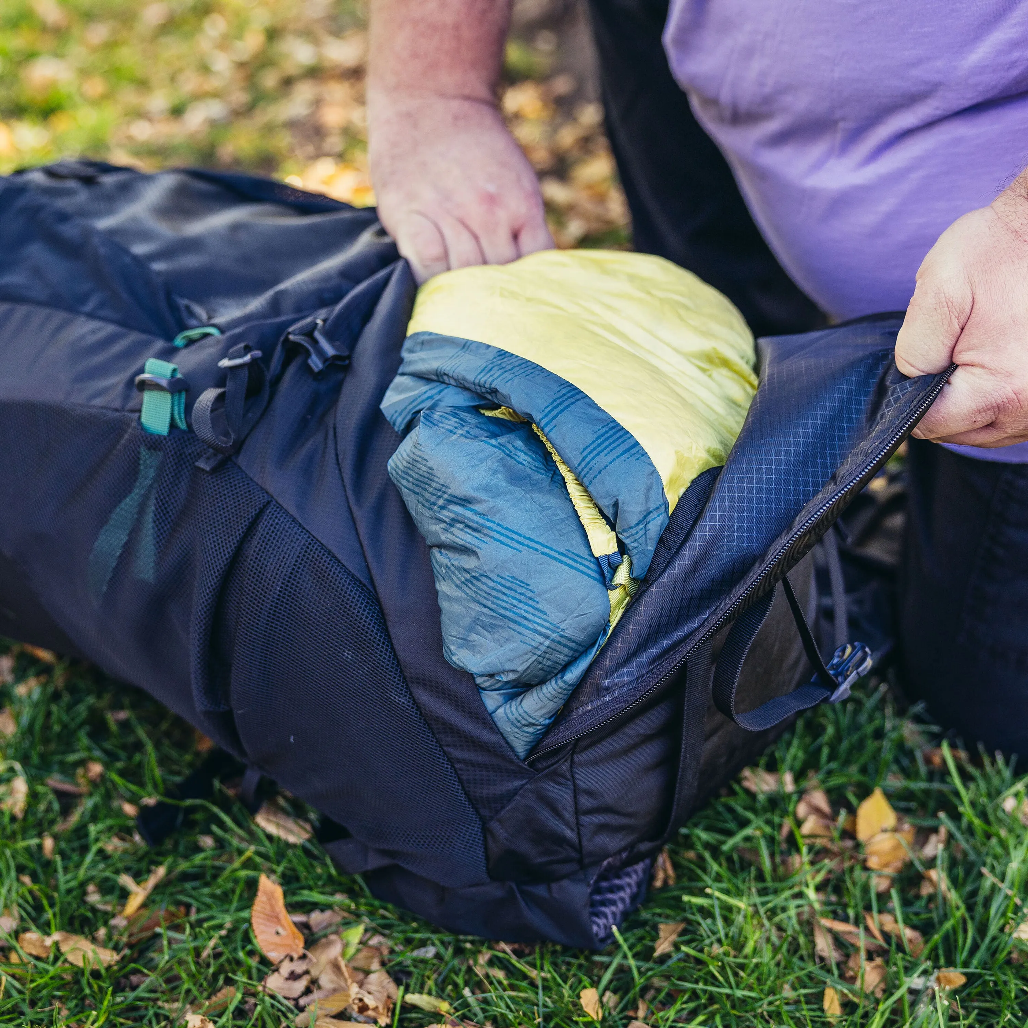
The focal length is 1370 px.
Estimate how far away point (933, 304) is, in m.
0.666
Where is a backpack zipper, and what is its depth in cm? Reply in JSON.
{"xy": [774, 561], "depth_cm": 66.9}
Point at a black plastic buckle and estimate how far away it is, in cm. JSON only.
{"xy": [848, 668], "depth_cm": 76.6}
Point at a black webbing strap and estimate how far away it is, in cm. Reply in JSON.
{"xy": [690, 738], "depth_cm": 72.7}
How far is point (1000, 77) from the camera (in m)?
0.734
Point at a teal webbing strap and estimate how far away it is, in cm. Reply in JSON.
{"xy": [125, 526], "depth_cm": 77.7}
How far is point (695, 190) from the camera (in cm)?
105.4
